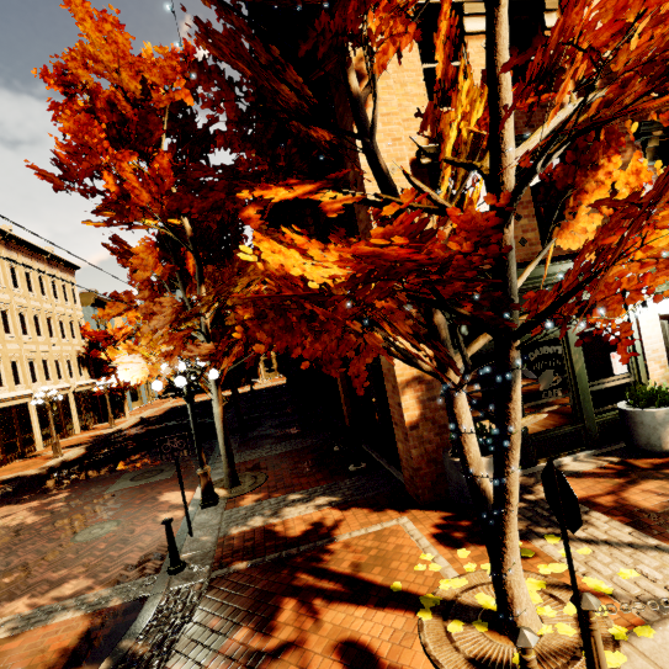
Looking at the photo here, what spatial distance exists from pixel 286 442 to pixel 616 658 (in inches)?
432

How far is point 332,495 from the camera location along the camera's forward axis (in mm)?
8255

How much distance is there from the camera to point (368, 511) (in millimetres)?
7255

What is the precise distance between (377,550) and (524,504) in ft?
8.34

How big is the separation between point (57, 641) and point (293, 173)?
719 cm

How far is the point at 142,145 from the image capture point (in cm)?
841

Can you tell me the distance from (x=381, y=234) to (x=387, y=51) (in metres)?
2.53

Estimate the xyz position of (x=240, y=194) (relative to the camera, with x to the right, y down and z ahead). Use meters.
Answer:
(-0.95, -1.42, 4.00)

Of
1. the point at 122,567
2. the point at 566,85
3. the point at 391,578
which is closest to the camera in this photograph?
the point at 566,85

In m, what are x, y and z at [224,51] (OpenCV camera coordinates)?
(-1.31, -3.38, 4.74)

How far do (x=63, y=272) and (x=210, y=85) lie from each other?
3298 cm

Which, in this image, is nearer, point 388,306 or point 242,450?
point 388,306

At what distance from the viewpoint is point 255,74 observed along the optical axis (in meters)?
4.74

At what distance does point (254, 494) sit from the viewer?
925 cm

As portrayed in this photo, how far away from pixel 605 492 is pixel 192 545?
282 inches

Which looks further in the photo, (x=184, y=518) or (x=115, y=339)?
(x=115, y=339)

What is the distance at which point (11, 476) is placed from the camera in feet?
55.9

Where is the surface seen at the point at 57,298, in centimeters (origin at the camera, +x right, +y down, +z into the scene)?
(-2104, -268, 2951)

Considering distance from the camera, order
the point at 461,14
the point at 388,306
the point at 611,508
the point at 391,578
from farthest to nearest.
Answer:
the point at 461,14
the point at 611,508
the point at 391,578
the point at 388,306

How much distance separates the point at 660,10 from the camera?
348cm

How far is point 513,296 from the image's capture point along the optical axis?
11.0 ft

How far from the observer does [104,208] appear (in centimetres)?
975

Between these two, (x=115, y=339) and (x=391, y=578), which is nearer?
(x=391, y=578)
